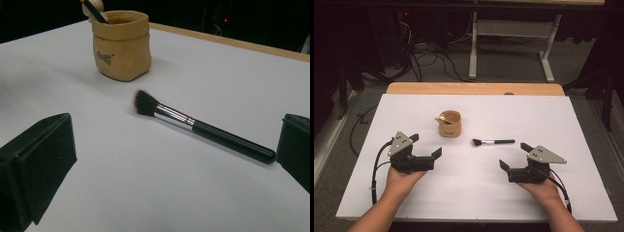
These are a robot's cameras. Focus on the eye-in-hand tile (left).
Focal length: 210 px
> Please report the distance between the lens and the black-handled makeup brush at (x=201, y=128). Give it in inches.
7.7 inches
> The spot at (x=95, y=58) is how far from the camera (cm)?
30.3 centimetres
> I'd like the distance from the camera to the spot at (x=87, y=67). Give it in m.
0.338 metres
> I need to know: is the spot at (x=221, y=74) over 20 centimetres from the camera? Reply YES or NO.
YES
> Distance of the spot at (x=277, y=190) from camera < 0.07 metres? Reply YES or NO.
NO
